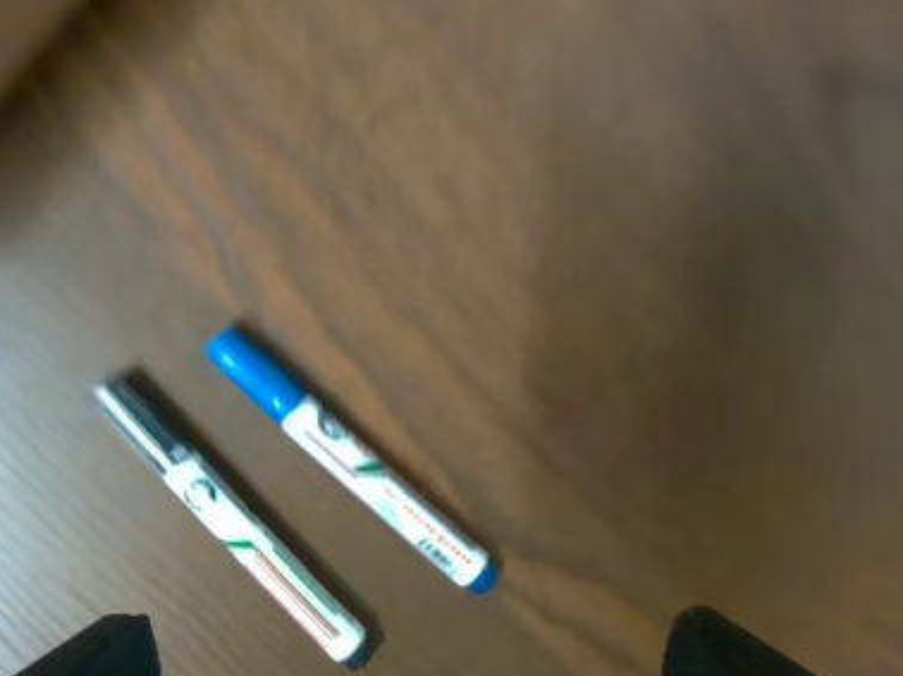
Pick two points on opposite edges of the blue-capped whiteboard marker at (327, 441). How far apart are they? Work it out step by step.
Real size ≈ 14.0 cm
Opposite edges: (215, 338), (490, 589)
Size in the image = √((490 - 215)² + (589 - 338)²) = 372 px
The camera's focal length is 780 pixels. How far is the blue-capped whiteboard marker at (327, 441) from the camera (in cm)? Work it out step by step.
Depth = focal length · real size / size in the image = 780 · 14.0 / 372 = 29.4 cm
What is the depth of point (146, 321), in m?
0.277
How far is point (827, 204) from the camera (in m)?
0.336
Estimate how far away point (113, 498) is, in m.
0.278
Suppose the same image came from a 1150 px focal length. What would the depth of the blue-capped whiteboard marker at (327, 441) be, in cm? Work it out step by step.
Depth = focal length · real size / size in the image = 1150 · 14.0 / 372 = 43.3 cm
